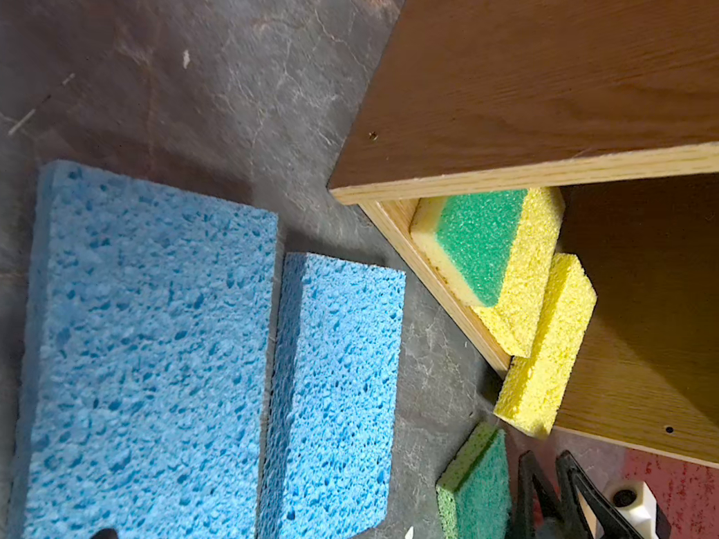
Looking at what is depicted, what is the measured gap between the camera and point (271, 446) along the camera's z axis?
0.19m

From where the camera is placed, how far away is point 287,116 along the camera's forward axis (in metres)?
0.20

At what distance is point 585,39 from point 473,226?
0.302 ft

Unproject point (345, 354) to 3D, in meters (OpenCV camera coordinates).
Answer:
(-0.007, 0.036, 0.209)

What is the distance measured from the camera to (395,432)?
0.27m

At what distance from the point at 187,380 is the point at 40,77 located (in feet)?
0.30

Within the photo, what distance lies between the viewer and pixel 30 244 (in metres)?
0.12

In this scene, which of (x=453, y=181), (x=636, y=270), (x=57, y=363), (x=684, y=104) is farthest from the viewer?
(x=636, y=270)

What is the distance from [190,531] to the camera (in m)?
0.15

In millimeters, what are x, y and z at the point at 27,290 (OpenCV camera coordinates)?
(-92, 5, 122)

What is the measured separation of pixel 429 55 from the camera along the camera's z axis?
0.733 feet

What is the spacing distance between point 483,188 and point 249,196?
89mm

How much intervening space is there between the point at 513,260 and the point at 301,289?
0.16m

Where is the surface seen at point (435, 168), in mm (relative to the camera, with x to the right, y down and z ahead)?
(28, -36, 183)

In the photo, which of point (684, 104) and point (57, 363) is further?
point (684, 104)

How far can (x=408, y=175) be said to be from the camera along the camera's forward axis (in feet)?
0.62

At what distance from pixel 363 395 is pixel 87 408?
0.13 meters

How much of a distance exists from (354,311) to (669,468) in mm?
846

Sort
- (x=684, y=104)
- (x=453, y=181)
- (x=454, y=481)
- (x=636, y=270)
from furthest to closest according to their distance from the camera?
(x=636, y=270)
(x=454, y=481)
(x=453, y=181)
(x=684, y=104)

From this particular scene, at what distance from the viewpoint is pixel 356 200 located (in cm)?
21.7

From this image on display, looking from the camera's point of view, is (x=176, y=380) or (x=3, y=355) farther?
(x=176, y=380)

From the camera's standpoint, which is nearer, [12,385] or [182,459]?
[12,385]

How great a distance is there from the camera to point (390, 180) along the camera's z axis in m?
0.19
